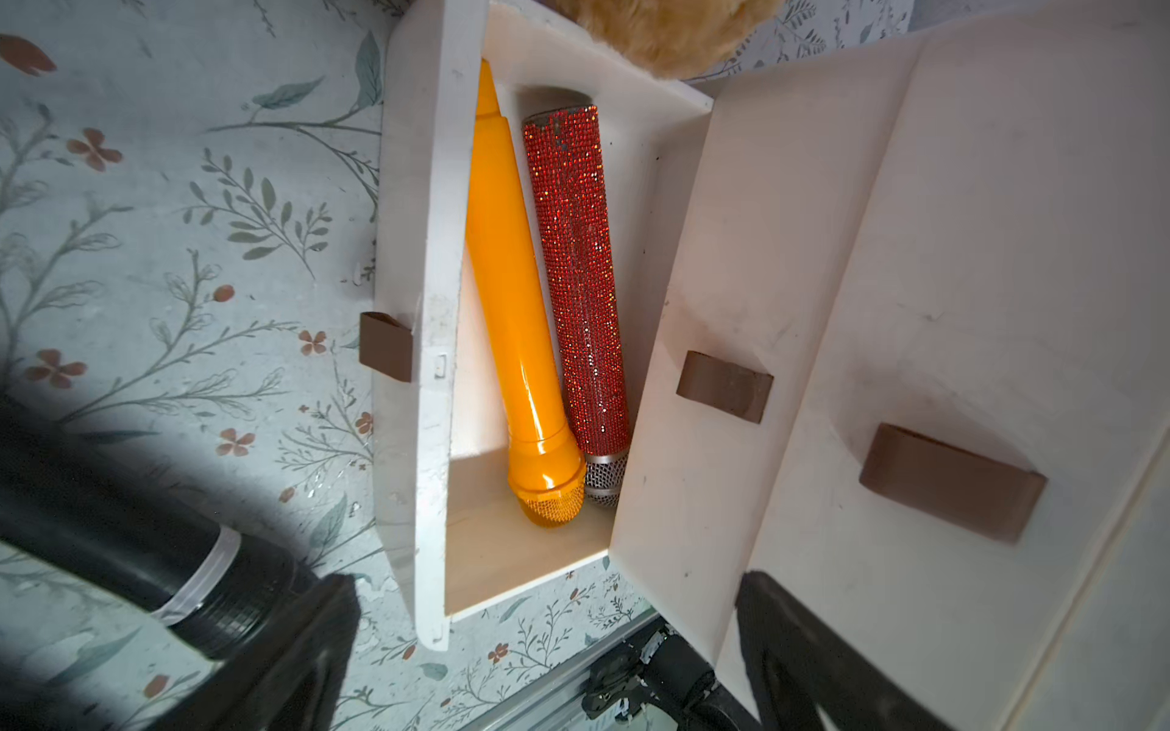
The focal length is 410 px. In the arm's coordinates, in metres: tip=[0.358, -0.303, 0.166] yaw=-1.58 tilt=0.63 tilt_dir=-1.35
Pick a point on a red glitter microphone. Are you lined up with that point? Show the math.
Red glitter microphone: at (562, 141)
Going straight down, the gripper lands at: (428, 435)
Offset right in the image ≈ 0.085 m
Offset up in the image ≈ 0.108 m
Image right, in the arm's axes = (cos(yaw), sin(yaw)) = (cos(-1.58), sin(-1.58)) = (-0.009, -1.000)
Image up, in the arm's axes = (-sin(yaw), cos(yaw)) = (1.000, -0.009)
Move = offset right × image right + offset up × image up = 0.085 × (-0.009, -1.000) + 0.108 × (1.000, -0.009) = (0.107, -0.086) m
New position = tip + move = (0.358, -0.303) + (0.107, -0.086) = (0.465, -0.389) m
Distance to move = √(0.107² + (-0.086)²) = 0.137 m
Lined up (within 0.02 m)? 0.137 ≥ 0.02, so no
